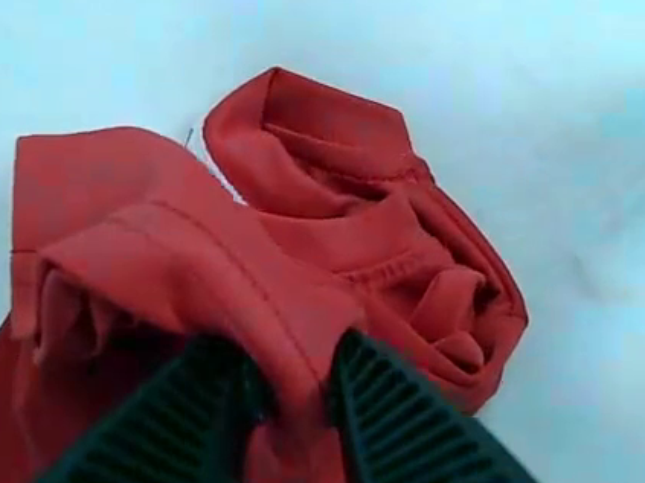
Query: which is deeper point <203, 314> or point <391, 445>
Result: Point <203, 314> is further.
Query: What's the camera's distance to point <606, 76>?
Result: That's 17.9 cm.
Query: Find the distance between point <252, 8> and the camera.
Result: It's about 18.4 cm away.
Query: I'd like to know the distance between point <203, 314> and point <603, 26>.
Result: Close to 12.9 cm.
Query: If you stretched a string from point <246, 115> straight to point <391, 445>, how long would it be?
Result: I get 10.2 cm.
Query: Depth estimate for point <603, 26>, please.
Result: 17.8 cm, roughly.
